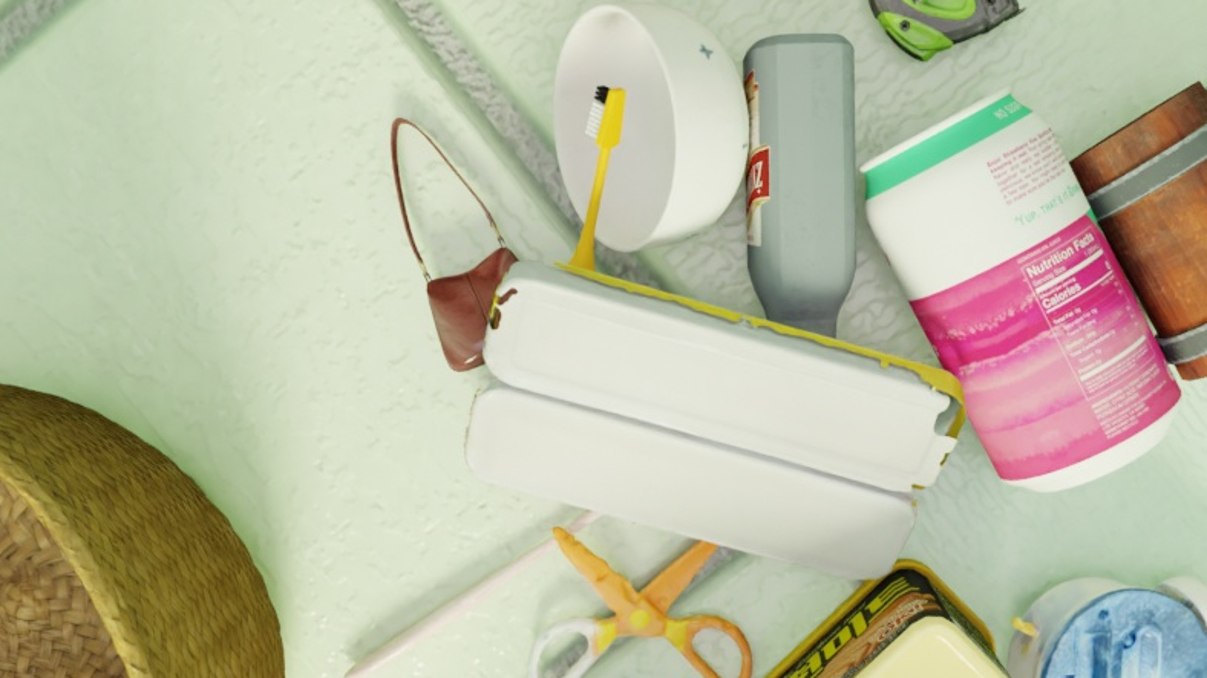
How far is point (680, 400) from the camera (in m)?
0.613
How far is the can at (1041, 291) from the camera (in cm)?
62.3
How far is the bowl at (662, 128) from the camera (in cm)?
61.5
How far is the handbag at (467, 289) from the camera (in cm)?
65.7
